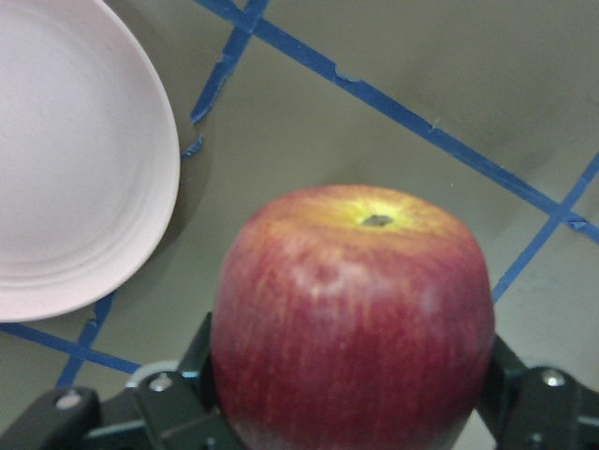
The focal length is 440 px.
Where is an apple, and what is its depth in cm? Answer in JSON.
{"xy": [352, 333], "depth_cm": 9.6}
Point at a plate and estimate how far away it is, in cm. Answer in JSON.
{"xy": [90, 142], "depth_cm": 24.6}
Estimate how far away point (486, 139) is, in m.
0.28
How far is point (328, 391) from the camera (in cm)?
9.6
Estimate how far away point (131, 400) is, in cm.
10.2
